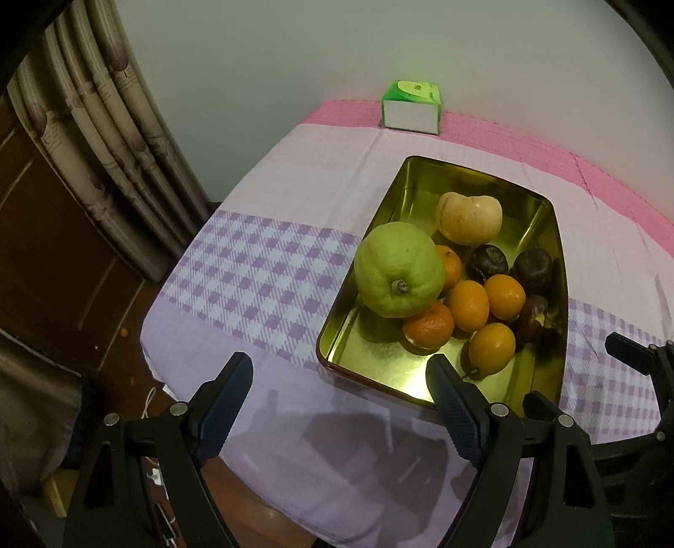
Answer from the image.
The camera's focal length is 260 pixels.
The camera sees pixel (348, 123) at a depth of 15.8 inches.
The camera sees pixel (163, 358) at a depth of 8.5 inches.
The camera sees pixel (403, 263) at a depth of 5.7 inches.
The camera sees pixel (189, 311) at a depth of 9.5 inches.
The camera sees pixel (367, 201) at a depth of 11.3 inches.
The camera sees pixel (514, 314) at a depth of 6.9 inches.
